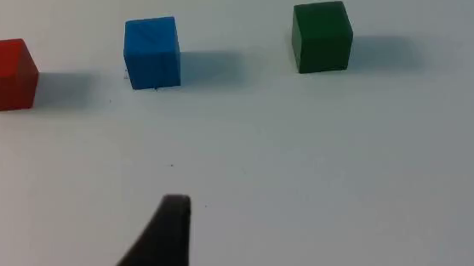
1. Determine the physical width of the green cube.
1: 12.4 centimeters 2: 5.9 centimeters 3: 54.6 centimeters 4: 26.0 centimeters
2: 5.9 centimeters
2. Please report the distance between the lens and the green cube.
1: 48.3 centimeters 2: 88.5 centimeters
1: 48.3 centimeters
